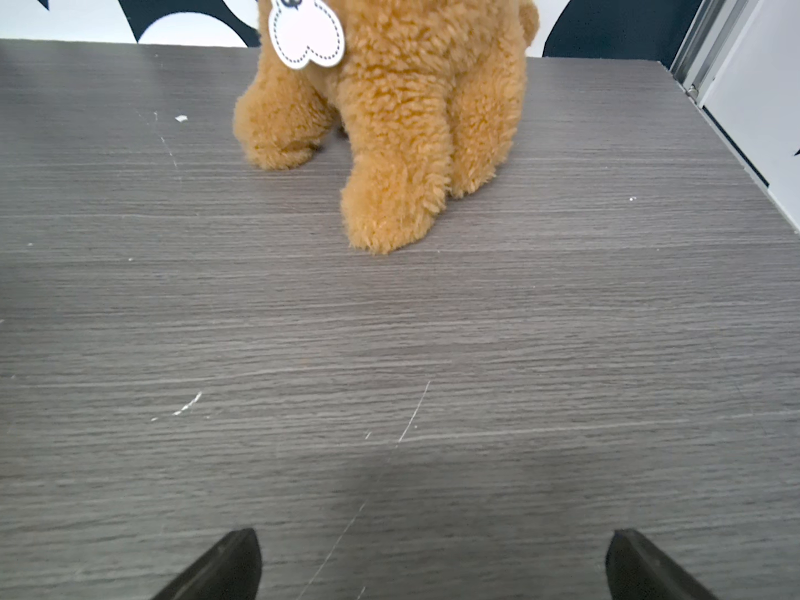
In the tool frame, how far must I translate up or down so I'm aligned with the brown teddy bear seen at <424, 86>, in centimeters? Up: 10.7cm.
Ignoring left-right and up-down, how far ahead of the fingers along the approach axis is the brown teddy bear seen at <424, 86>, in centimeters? 14.1cm.
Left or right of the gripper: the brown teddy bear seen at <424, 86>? Left.
